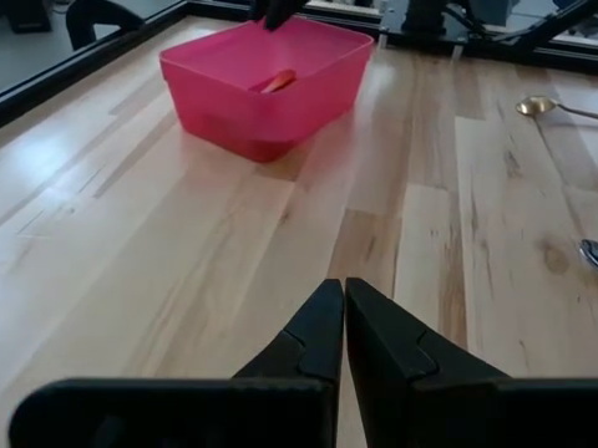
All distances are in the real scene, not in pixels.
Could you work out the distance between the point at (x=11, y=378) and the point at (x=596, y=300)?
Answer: Approximately 0.338m.
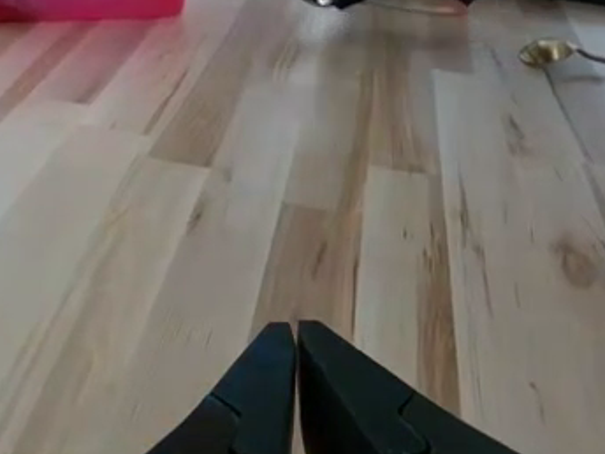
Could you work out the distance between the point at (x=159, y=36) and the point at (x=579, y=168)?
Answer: Approximately 0.315m.
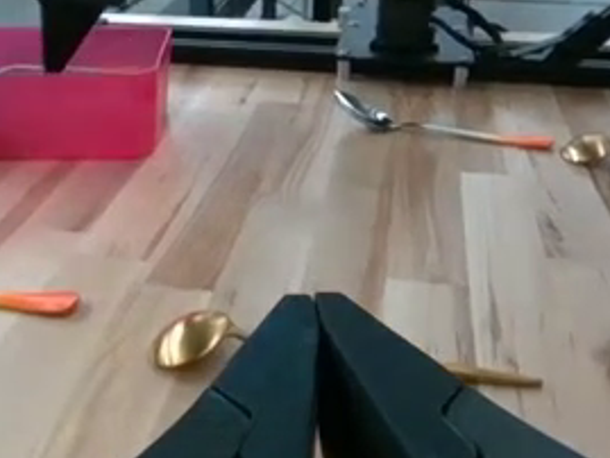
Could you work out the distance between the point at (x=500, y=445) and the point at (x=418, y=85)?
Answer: Approximately 0.641m.
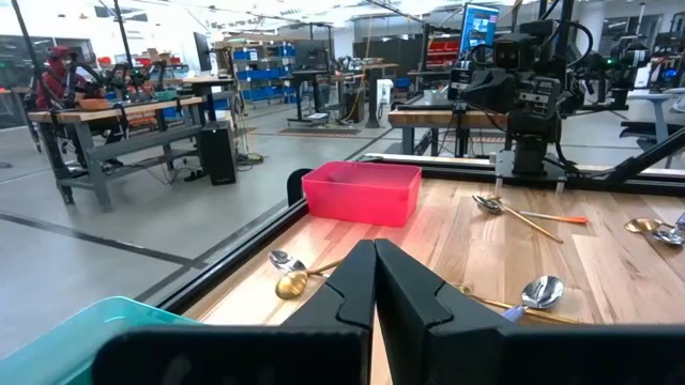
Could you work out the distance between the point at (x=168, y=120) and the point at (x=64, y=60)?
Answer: Approximately 1.135m.
